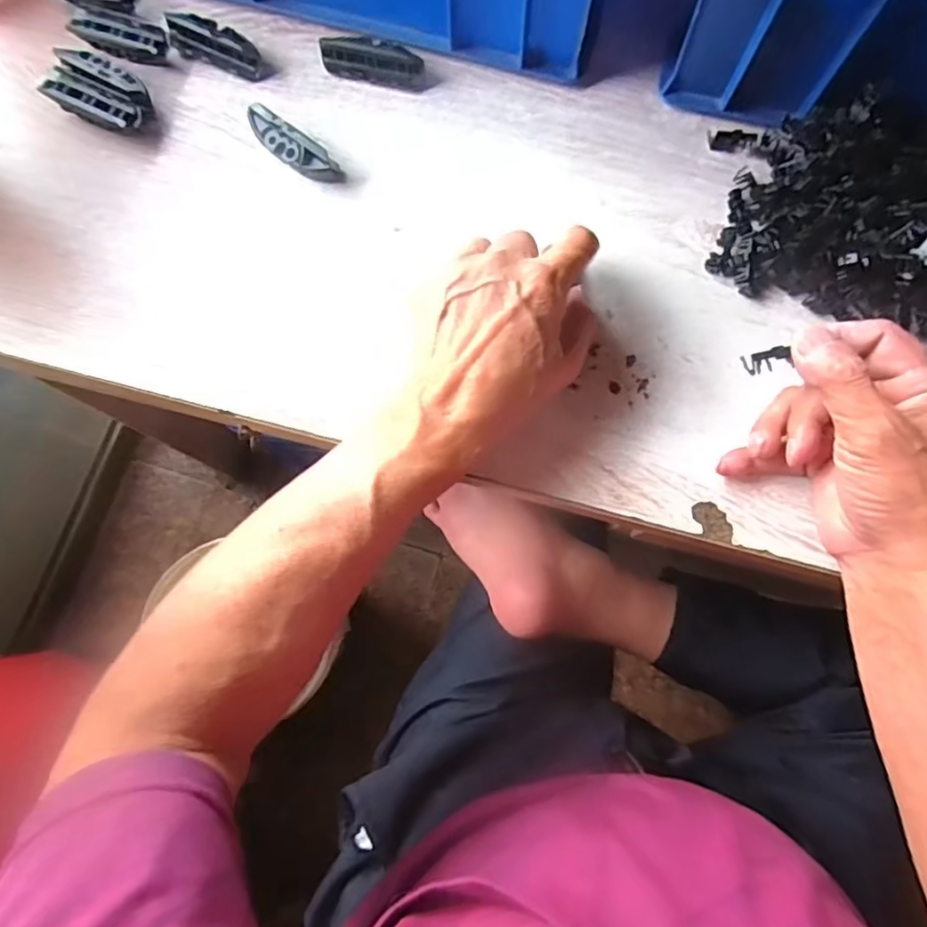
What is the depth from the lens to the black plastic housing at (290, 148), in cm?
39.3
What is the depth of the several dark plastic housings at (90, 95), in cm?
40.2
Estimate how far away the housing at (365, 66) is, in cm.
40.9
